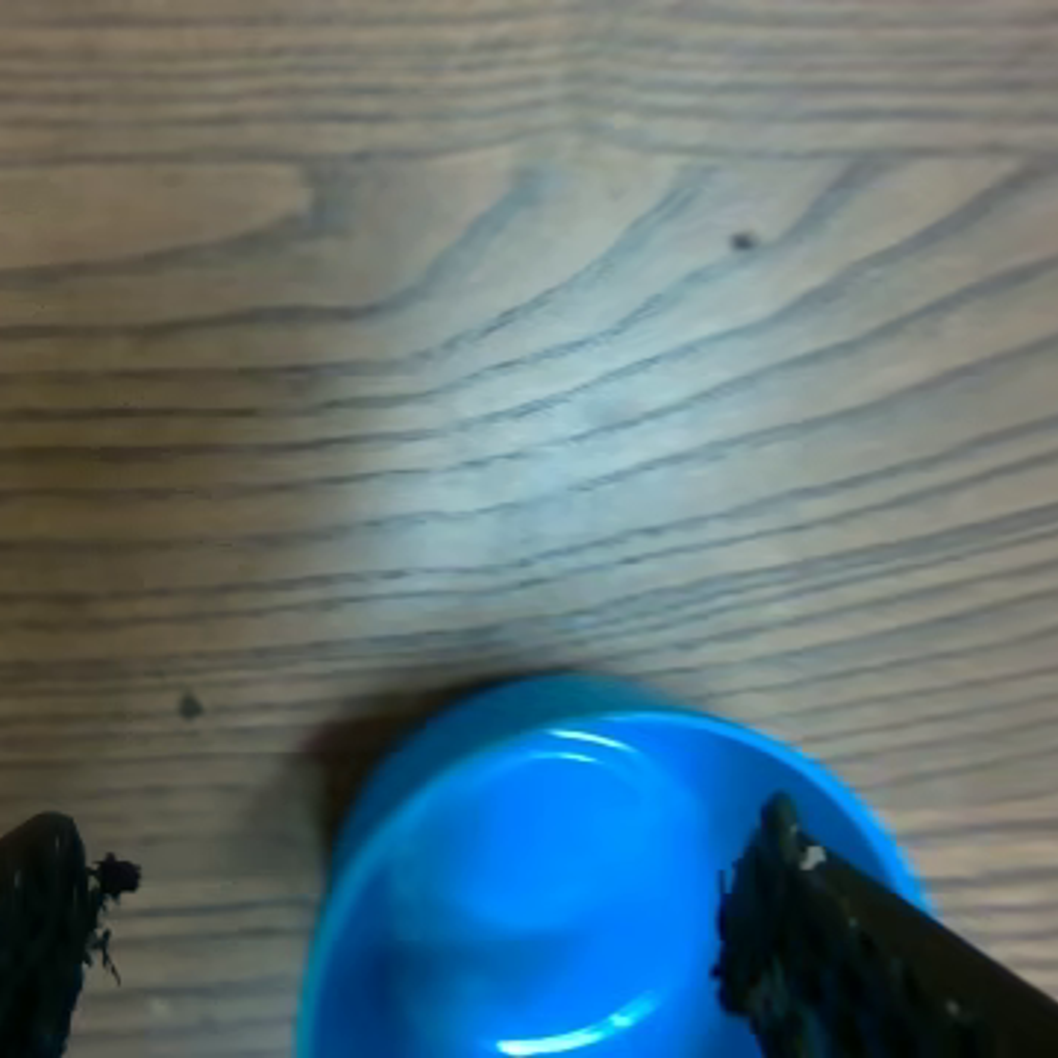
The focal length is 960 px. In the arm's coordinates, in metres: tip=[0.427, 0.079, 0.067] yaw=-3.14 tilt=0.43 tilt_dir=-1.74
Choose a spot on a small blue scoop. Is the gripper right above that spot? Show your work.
Small blue scoop: at (548, 833)
Going straight down, the gripper lands at: (401, 756)
Error right in the picture ≈ 0.027 m
Error up in the picture ≈ -0.021 m
Picture right, in the arm's axes = (cos(yaw), sin(yaw)) = (cos(-3.14), sin(-3.14)) = (-1.000, -0.002)
Picture up, in the arm's axes = (-sin(yaw), cos(yaw)) = (0.002, -1.000)
Move = error right * picture right + error up * picture up = 0.027 * (-1.000, -0.002) + (-0.021) * (0.002, -1.000) = (-0.027, 0.021) m
Target = tip + move = (0.427, 0.079) + (-0.027, 0.021) = (0.400, 0.100) m
Distance to move = sqrt((-0.027)^2 + 0.021^2) = 0.034 m
Lined up (within 0.02 m)? 0.034 >= 0.02, so no
